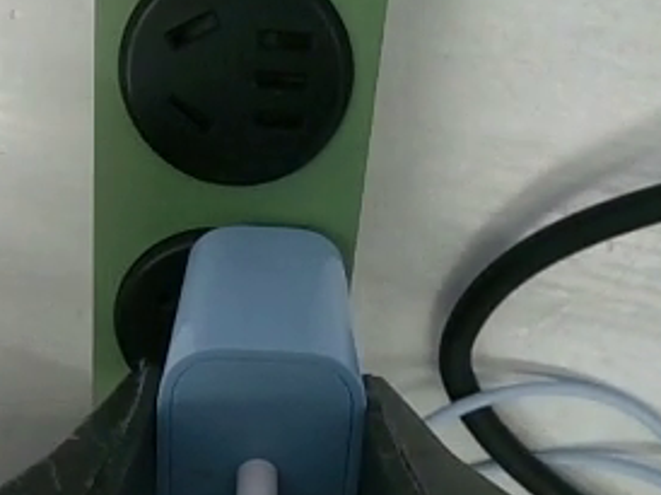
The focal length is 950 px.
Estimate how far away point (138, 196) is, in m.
0.160
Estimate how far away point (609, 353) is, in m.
0.198
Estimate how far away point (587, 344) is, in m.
0.197
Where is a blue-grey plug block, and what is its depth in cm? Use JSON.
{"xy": [261, 377], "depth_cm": 12.5}
